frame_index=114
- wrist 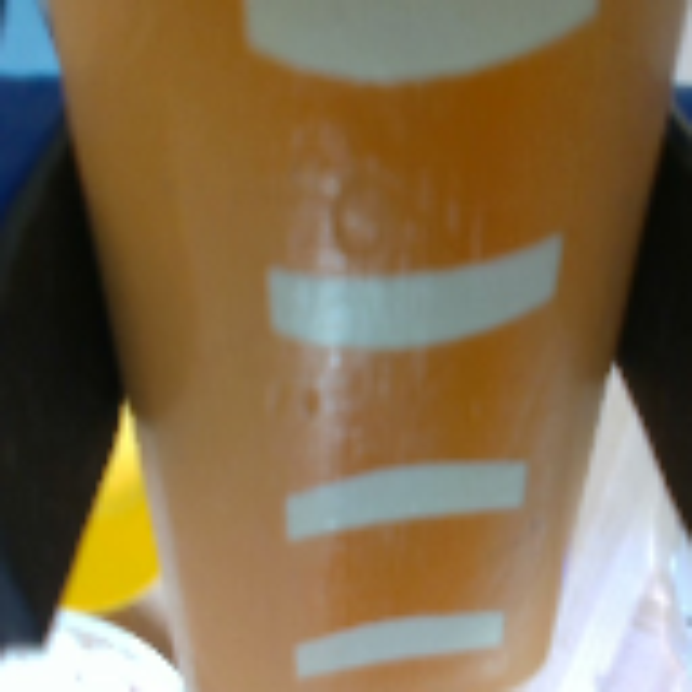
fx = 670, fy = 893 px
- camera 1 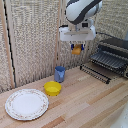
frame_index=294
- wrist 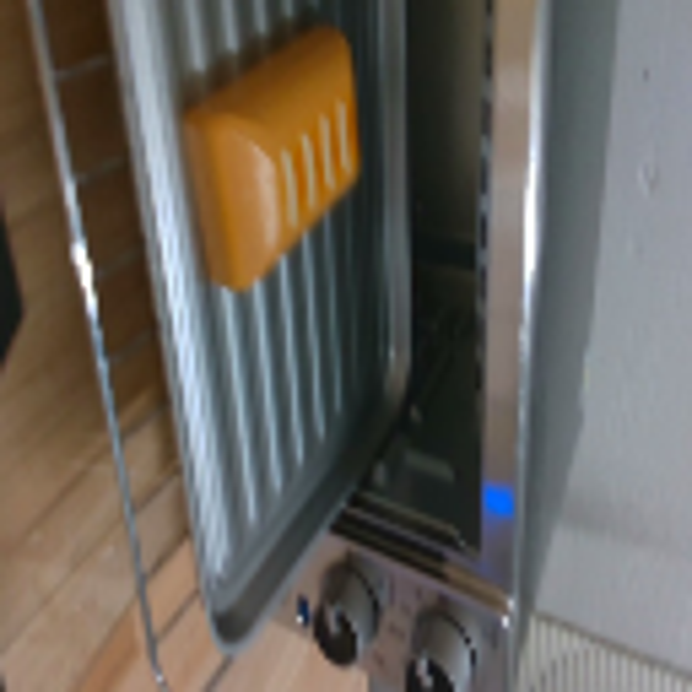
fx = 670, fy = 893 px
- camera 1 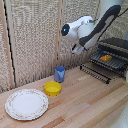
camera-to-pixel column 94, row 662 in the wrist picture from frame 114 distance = 16.3 in
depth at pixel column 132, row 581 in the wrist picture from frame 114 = 15.4 in
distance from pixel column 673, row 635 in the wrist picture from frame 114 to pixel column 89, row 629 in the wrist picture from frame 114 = 15.6 in
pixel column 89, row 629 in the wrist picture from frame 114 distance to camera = 15.9 in
